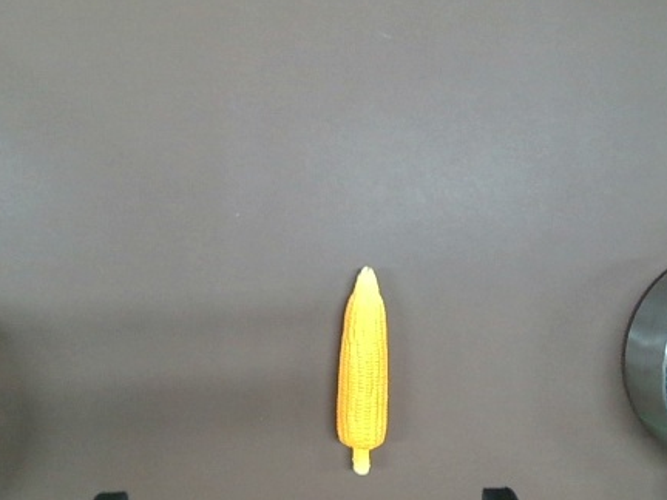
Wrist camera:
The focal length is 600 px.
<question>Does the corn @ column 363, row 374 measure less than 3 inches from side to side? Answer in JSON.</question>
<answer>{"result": true}</answer>
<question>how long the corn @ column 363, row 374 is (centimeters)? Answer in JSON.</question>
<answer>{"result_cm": 21.2}</answer>
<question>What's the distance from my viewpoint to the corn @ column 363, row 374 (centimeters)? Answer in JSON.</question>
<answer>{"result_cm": 58.7}</answer>
